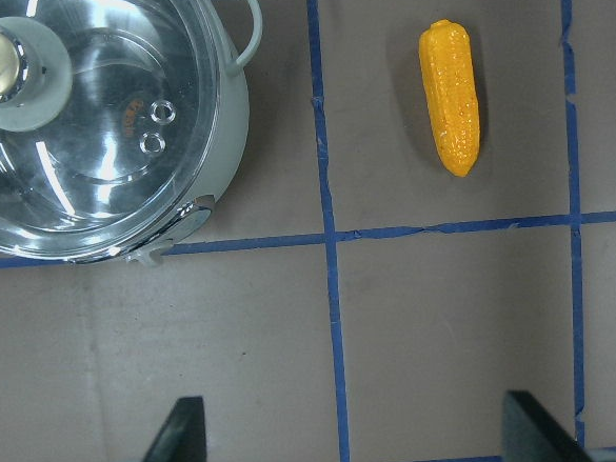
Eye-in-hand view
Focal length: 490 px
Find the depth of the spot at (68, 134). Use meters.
0.365 meters

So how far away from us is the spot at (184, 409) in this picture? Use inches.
5.4 inches

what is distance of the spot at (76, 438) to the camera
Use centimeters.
50.1 centimeters

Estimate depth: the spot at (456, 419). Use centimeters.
48.8 centimeters

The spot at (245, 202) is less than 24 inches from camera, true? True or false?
True

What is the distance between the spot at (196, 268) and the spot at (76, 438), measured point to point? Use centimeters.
21.6 centimeters

